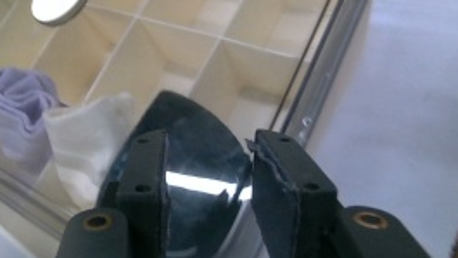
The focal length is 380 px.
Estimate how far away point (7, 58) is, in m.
0.283
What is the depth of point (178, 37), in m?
0.209
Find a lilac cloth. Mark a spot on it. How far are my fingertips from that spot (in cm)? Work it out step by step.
Where the fingertips would meet: at (206, 159), depth: about 11.2 cm
Lilac cloth: at (18, 90), depth: about 19.8 cm
Forward = object depth - fingertip depth = 19.8 - 11.2 = 8.6 cm
Right of the fingertips: about -9.3 cm
Down from the fingertips: about -3.1 cm
Straight-line distance = sqrt(forward^2 + right^2 + down^2) = sqrt(8.6^2 + (-9.3)^2 + (-3.1)^2) = 13.0 cm
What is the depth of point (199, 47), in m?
0.207
